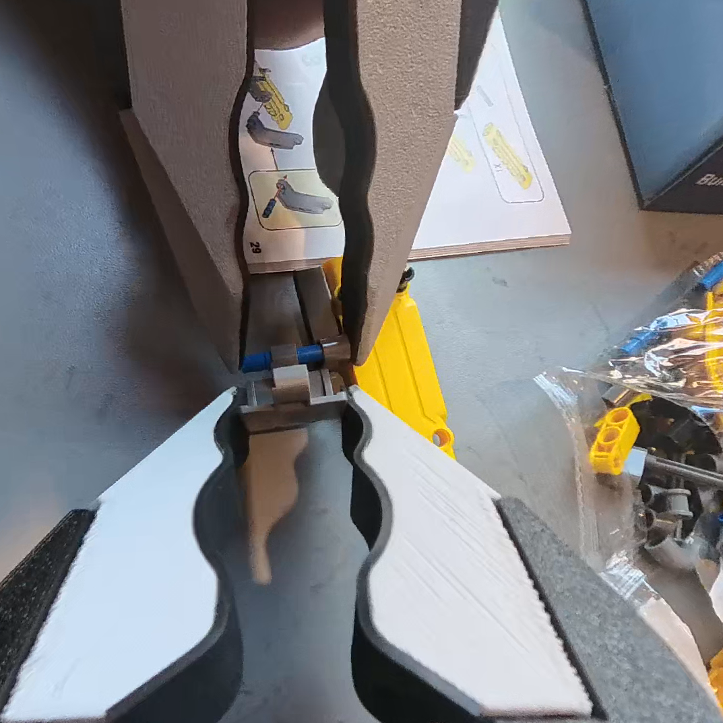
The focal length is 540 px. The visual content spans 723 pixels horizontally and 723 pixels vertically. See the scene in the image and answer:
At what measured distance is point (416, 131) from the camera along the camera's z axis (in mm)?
136

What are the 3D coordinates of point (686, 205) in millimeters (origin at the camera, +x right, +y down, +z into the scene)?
(124, -56, 241)

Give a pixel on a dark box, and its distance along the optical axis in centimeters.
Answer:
(689, 34), 22.5 centimeters

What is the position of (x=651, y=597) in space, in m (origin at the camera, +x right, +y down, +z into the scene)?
(0.086, 0.072, 0.163)

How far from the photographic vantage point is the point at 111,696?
5.5 centimetres

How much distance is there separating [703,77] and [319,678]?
0.765 ft

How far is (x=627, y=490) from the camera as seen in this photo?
17.8 centimetres

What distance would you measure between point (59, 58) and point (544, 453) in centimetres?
20.7

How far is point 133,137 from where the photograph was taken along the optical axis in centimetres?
11.8

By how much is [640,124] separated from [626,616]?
0.722 feet

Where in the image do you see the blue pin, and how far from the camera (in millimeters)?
[257,362], 150 millimeters

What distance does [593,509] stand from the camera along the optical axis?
17.8 centimetres

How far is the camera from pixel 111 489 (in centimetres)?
9.1

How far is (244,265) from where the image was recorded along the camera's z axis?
0.13m

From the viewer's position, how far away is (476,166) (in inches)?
8.81

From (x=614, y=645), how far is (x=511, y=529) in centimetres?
2.3
